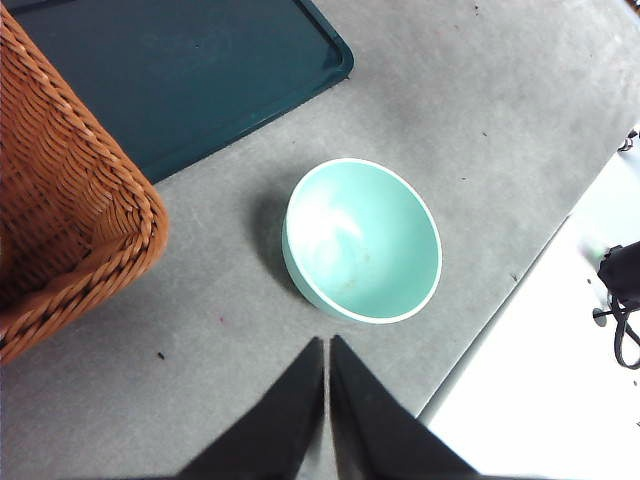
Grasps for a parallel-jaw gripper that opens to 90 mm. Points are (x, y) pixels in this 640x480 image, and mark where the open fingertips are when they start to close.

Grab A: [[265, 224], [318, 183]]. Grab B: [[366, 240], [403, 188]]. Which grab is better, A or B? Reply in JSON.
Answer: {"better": "B", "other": "finger_hits_object"}

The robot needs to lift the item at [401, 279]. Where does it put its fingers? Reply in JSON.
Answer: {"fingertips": [[368, 264], [422, 327]]}

